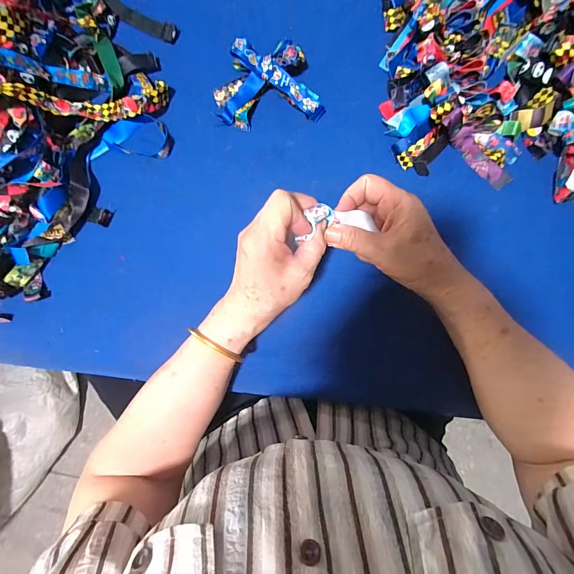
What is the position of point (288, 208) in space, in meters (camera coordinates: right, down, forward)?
(0.002, -0.066, 0.273)

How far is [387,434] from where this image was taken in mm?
385

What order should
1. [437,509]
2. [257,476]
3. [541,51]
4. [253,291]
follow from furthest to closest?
1. [541,51]
2. [253,291]
3. [257,476]
4. [437,509]

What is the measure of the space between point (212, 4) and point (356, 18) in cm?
18.7

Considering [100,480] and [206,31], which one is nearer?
[100,480]

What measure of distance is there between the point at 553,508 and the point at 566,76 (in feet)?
1.390

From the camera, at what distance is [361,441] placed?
0.366 m

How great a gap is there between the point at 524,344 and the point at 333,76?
0.373m

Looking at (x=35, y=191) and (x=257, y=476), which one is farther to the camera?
(x=35, y=191)

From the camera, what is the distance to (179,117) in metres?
0.407

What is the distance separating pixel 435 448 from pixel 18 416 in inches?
45.12

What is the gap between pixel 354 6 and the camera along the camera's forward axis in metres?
0.419

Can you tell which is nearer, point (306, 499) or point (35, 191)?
point (306, 499)

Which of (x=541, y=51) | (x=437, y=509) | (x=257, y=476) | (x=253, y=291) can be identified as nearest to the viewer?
(x=437, y=509)

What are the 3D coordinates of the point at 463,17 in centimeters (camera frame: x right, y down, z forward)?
(20.6, -31.5, 38.0)

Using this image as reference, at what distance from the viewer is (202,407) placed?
0.320m

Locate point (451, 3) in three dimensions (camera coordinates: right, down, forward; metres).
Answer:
(0.194, -0.335, 0.383)

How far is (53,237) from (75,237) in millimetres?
25

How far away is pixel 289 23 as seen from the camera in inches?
16.57

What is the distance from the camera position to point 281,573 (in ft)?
0.601

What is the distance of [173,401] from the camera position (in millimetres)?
304

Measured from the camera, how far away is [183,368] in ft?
1.028

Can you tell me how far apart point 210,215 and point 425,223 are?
0.244 meters
